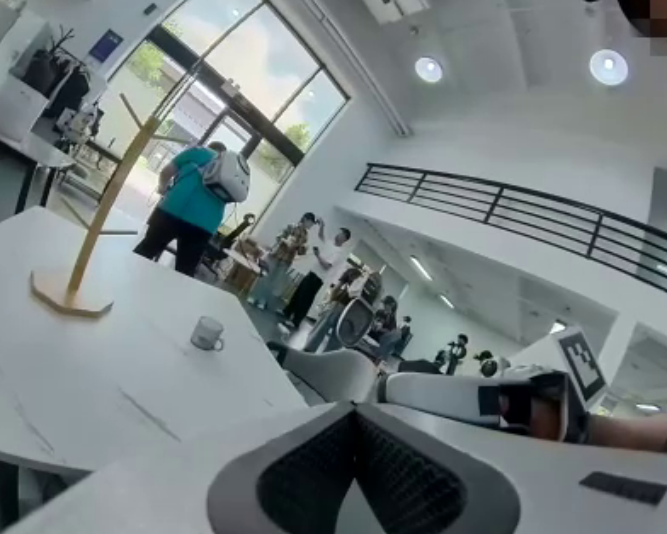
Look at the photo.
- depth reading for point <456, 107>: 4.48 m
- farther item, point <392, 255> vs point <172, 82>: point <392, 255>
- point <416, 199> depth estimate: 4.35 m
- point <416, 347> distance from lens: 5.53 m
